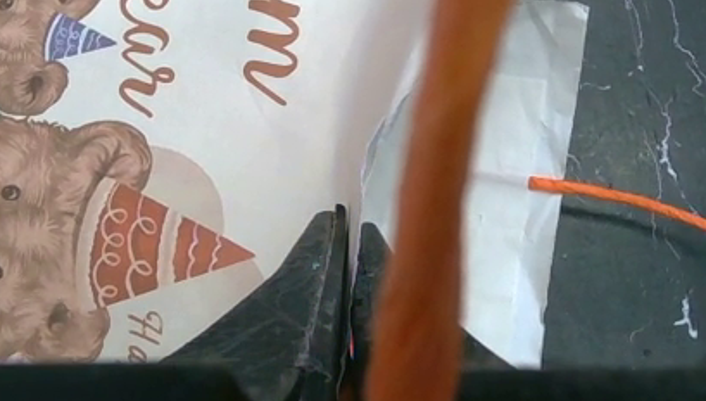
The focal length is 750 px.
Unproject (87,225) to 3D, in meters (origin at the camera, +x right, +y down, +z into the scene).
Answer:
(-0.100, 0.009, 0.282)

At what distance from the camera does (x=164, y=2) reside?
0.982 ft

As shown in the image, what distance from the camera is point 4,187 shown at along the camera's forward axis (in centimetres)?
28.6

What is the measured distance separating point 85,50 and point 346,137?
11.2 centimetres

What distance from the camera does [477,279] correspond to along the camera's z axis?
0.991 feet

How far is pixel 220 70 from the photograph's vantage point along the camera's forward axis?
0.292m

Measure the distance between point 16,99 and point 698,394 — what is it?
0.303 m

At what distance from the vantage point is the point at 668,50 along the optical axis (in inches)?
12.55

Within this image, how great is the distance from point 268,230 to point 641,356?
156 mm

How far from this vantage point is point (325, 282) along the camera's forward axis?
0.108 meters

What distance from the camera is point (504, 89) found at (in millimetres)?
311

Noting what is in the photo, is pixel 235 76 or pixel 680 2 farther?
pixel 680 2

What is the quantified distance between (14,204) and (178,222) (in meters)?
0.064

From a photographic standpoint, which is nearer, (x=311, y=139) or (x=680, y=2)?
(x=311, y=139)

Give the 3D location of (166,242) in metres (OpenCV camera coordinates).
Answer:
(-0.069, 0.015, 0.280)

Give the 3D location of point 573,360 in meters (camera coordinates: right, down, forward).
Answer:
(0.088, 0.063, 0.301)

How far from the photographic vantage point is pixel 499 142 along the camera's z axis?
1.013 ft

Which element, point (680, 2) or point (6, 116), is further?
point (680, 2)

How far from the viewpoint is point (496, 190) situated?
1.005ft

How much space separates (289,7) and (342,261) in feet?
0.637

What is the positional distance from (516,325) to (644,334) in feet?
0.171
